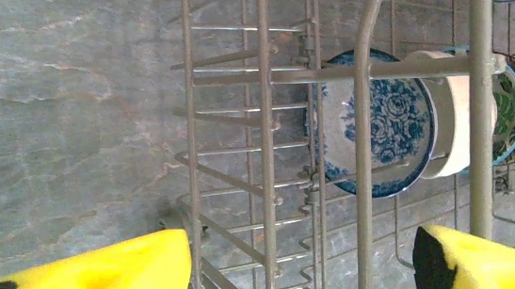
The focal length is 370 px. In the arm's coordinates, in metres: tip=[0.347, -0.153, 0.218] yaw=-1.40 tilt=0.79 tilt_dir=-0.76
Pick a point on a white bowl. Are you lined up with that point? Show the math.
White bowl: pixel (450, 157)
Going straight down, the gripper lands at: (119, 159)
Offset right in the image ≈ 0.209 m
Offset up in the image ≈ -0.008 m
Image right, in the arm's axes = (cos(yaw), sin(yaw)) = (cos(-1.40), sin(-1.40)) = (0.170, -0.985)
Image up, in the arm's axes = (-sin(yaw), cos(yaw)) = (0.985, 0.170)
Move = offset right * image right + offset up * image up = 0.209 * (0.170, -0.985) + (-0.008) * (0.985, 0.170) = (0.028, -0.207) m
Goal = tip + move = (0.347, -0.153) + (0.028, -0.207) = (0.375, -0.360) m
Length of the move = sqrt(0.028^2 + (-0.207)^2) = 0.209 m
Lined up (within 0.02 m)? 0.209 >= 0.02, so no
